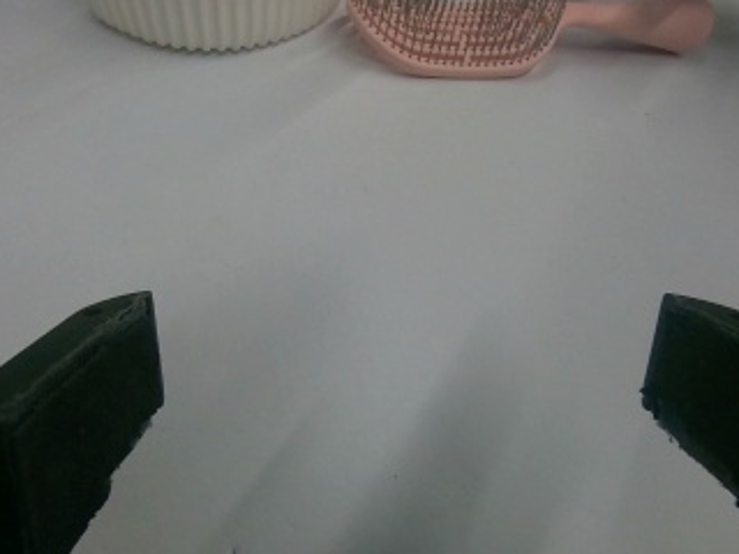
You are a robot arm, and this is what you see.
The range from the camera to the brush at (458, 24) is 28.0 cm.
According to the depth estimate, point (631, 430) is 15.8 cm from the camera.
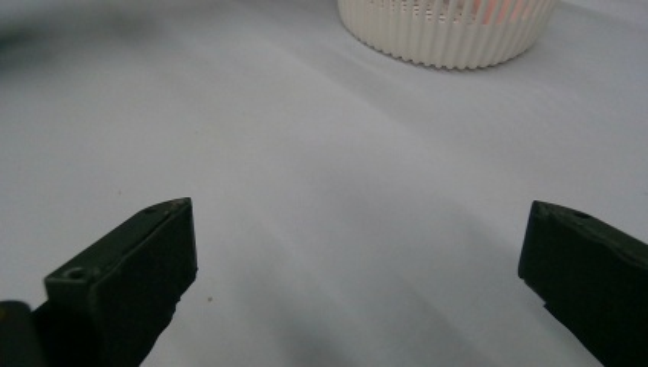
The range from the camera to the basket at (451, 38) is 19.3 cm.
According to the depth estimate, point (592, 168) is 15.8 cm from the camera.
